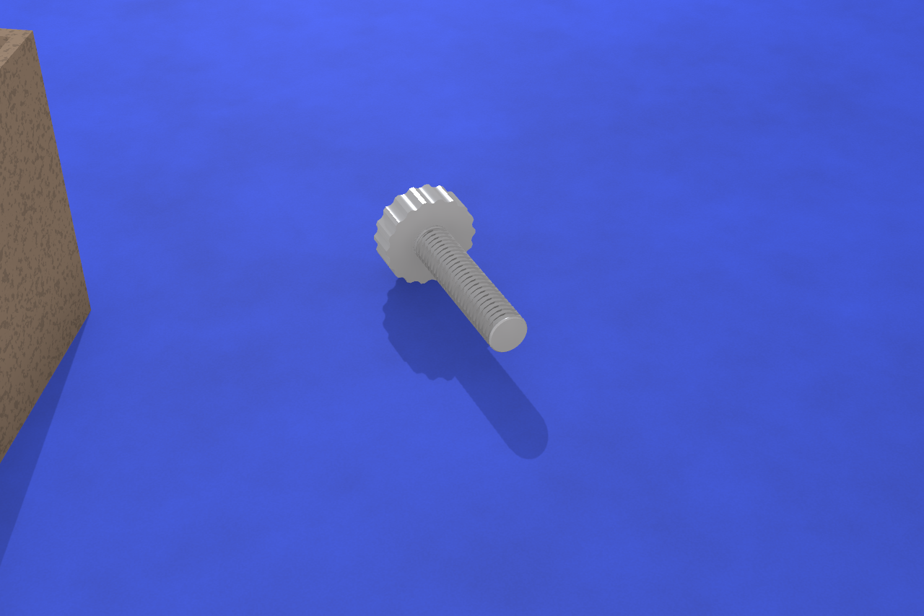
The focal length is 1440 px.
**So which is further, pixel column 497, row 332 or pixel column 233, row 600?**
pixel column 497, row 332

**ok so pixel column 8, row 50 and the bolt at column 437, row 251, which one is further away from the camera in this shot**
the bolt at column 437, row 251

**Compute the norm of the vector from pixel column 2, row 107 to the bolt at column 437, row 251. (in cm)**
16.7 cm

